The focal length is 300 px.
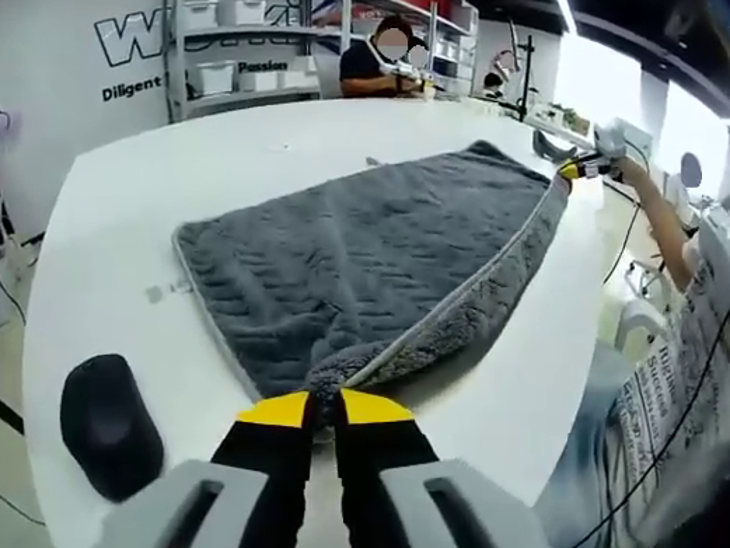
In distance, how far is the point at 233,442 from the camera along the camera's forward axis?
70 millimetres

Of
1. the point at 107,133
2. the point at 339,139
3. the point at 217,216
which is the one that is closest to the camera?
the point at 217,216

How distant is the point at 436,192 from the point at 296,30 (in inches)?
92.82

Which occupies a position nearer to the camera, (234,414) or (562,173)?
(234,414)

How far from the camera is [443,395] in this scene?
0.18 m

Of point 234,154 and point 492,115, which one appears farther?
point 492,115

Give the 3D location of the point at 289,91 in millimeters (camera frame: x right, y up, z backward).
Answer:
(-599, 1515, -2061)

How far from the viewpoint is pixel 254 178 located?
0.40 metres

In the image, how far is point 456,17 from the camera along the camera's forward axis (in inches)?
139.29

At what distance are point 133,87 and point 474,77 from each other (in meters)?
5.33

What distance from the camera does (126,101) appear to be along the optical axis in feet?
4.89

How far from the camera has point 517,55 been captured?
148.4 cm

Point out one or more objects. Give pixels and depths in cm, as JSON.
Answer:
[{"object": "grey textured towel", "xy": [372, 247], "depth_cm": 28.0}, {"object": "white table", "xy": [121, 199], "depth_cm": 33.3}]

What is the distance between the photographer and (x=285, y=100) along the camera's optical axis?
8.017 feet

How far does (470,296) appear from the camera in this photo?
199 millimetres

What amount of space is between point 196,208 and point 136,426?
293 millimetres

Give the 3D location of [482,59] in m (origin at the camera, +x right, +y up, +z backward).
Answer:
(2.692, 4.474, -4.718)

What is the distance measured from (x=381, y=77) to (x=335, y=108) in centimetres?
62.6
